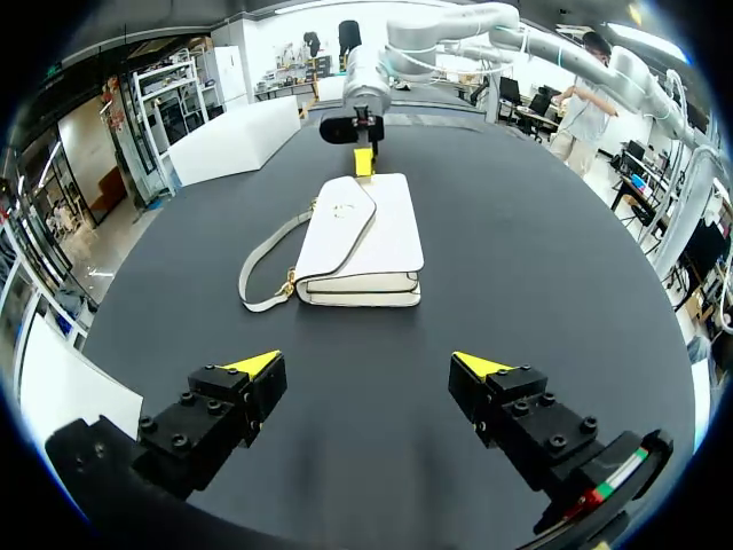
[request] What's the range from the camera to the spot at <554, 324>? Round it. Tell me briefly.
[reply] Maybe 24 centimeters.
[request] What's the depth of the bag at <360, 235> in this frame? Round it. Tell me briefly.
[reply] I'd estimate 27 centimeters.
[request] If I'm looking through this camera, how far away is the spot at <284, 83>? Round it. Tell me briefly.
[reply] Maybe 385 centimeters.
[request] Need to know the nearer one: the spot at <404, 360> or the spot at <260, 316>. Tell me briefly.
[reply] Pretty sure it's the spot at <404, 360>.
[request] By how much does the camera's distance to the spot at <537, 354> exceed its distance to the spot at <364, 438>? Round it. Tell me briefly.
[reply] 3 centimeters farther.
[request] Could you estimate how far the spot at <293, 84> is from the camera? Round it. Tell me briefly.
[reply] The depth is 389 centimeters.
